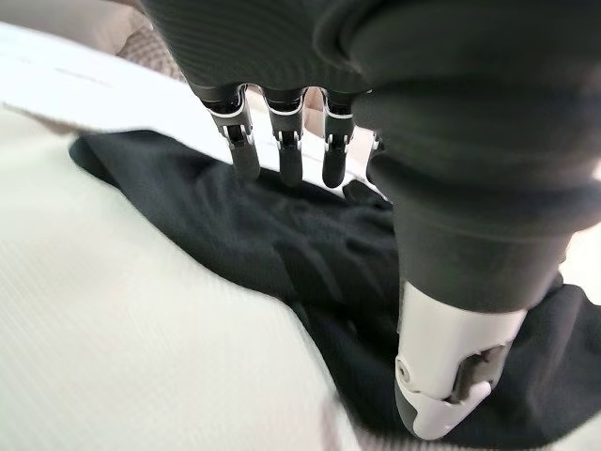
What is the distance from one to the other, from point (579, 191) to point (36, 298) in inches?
5.28

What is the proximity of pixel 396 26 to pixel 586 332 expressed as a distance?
203mm

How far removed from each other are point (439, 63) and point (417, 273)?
0.124 ft

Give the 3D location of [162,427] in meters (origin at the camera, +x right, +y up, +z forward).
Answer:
(-0.038, -0.049, 0.078)

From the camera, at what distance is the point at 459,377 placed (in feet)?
0.225

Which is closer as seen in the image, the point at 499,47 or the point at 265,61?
the point at 499,47

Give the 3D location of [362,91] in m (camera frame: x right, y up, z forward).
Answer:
(0.013, 0.034, 0.067)

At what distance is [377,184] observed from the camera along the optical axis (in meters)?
0.062

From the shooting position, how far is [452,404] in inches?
2.93

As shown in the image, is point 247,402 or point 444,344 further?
point 247,402

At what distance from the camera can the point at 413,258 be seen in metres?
0.061

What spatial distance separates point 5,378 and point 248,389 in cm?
6.1

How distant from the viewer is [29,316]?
0.276 feet

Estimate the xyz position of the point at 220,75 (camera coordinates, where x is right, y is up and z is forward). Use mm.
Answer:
(-22, 42, 74)

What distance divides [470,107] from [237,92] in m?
0.093

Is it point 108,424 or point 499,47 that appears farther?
point 108,424

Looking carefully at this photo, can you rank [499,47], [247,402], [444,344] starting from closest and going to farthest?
[499,47], [444,344], [247,402]

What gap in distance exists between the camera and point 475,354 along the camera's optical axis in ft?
0.212

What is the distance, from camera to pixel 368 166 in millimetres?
64

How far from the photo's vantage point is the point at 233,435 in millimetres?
80

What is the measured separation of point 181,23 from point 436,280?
0.073 metres

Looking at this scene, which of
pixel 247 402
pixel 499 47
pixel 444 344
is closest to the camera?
pixel 499 47

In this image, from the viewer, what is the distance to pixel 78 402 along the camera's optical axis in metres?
0.076
